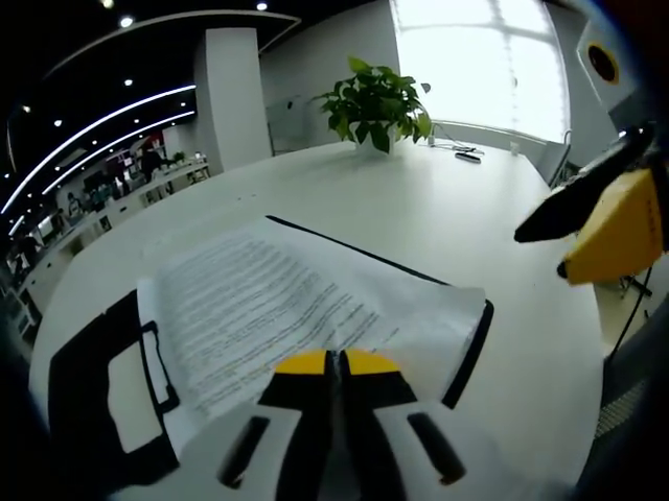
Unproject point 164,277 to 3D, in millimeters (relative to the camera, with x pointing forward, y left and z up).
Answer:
(197, 200, -31)

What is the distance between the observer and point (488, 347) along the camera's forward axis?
113mm

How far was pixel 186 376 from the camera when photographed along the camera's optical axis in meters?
0.10

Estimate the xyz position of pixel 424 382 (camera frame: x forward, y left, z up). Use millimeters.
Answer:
(93, -46, -69)

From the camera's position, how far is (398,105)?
1.651 ft

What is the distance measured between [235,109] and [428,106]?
2.21 m

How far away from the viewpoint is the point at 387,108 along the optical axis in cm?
49.1

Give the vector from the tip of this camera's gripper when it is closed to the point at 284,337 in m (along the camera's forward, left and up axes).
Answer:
(0.014, 0.037, 0.003)

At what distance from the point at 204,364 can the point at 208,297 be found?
0.07m

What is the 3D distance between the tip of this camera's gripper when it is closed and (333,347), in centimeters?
0.7

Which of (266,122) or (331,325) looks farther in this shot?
(266,122)

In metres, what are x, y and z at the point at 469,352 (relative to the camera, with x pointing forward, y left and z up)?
(0.113, -0.087, -0.067)

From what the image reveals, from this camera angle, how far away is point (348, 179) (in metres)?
0.47

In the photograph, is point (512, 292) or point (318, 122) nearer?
point (512, 292)

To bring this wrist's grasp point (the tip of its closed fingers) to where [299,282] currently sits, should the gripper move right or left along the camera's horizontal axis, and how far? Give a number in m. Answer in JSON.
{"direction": "left", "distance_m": 0.034}

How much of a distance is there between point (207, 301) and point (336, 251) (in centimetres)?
12.7

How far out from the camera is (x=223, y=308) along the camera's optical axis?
6.07 inches

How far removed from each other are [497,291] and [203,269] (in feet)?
0.94

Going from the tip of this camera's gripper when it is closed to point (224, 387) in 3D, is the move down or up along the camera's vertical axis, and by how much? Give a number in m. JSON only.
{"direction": "down", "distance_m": 0.022}

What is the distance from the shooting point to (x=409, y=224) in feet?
0.87

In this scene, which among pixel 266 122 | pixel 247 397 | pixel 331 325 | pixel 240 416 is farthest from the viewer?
pixel 266 122

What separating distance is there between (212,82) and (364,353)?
296.2 cm

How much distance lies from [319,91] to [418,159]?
259.2 cm

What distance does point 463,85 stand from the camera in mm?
1387

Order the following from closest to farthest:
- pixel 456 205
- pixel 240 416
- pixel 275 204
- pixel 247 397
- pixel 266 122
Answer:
pixel 240 416 → pixel 247 397 → pixel 456 205 → pixel 275 204 → pixel 266 122

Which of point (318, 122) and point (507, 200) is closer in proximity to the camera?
point (507, 200)

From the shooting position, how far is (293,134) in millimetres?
2988
